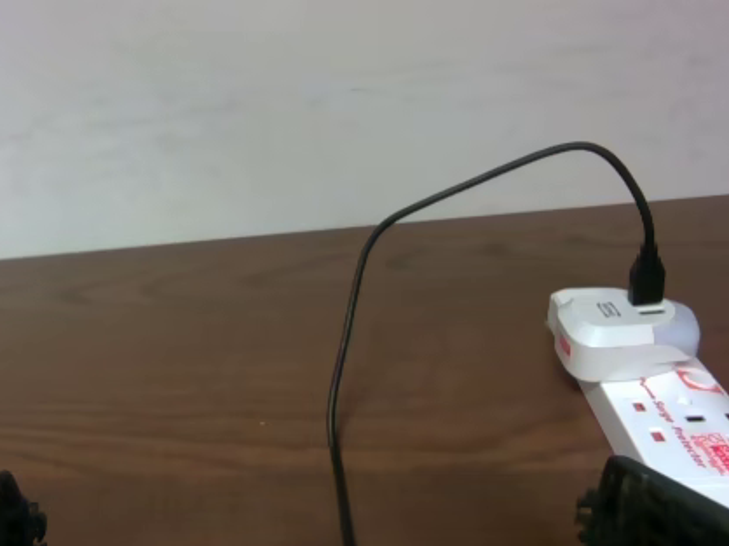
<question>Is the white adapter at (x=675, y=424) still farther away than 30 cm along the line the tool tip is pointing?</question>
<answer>No</answer>
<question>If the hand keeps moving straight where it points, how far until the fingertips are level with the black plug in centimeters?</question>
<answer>22.1 cm</answer>
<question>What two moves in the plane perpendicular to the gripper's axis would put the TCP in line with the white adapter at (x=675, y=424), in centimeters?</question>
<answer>18.9 cm to the right, 9.8 cm down</answer>
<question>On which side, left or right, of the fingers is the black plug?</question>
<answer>Right</answer>
